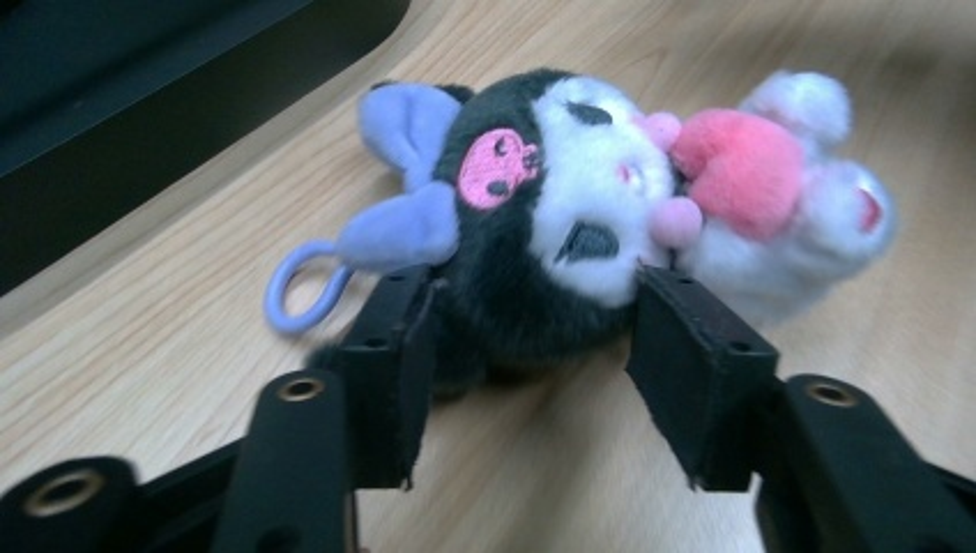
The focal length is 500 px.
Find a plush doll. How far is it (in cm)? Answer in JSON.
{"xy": [539, 206], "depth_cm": 8.9}
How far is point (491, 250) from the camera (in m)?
0.10
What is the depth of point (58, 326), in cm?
13.6
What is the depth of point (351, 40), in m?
0.19
